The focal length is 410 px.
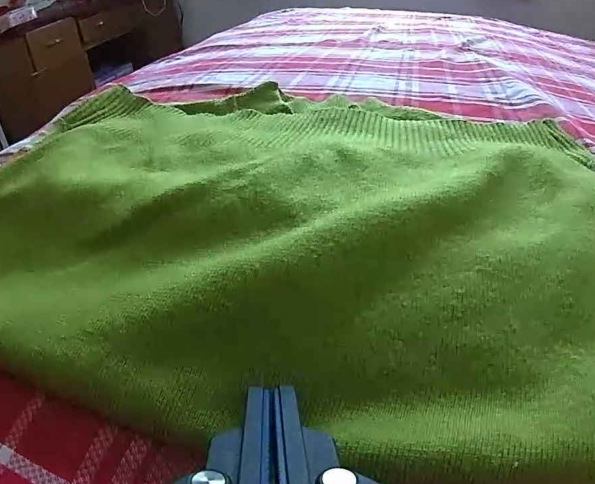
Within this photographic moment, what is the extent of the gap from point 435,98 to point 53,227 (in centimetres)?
32.5

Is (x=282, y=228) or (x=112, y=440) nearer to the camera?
(x=112, y=440)

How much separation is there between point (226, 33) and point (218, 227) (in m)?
0.851

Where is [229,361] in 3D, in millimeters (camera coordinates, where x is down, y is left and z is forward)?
(37, 21, 124)

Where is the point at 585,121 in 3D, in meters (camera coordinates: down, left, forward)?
(-0.125, -0.281, 0.318)

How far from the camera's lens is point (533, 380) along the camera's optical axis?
106 millimetres

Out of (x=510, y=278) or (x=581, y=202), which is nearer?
(x=510, y=278)

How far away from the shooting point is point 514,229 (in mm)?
155

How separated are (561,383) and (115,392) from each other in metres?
0.144

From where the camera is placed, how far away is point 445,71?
0.436 meters

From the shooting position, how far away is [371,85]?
38.6 cm

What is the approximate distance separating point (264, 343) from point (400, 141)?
0.171 m

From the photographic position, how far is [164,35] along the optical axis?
193.3cm

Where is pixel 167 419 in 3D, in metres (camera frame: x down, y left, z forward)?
(0.054, 0.040, 0.114)

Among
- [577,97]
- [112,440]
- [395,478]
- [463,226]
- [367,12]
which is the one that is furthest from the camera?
[367,12]

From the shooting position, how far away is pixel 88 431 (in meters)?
0.119

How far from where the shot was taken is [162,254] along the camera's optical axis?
16.6 centimetres

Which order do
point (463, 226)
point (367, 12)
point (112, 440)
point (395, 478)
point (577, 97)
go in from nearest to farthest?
point (395, 478)
point (112, 440)
point (463, 226)
point (577, 97)
point (367, 12)

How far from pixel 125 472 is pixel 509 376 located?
0.124 metres

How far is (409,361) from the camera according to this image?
11.7 centimetres

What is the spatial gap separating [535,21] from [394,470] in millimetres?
2148

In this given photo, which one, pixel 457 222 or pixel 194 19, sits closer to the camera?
pixel 457 222

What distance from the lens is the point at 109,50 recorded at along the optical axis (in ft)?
5.872
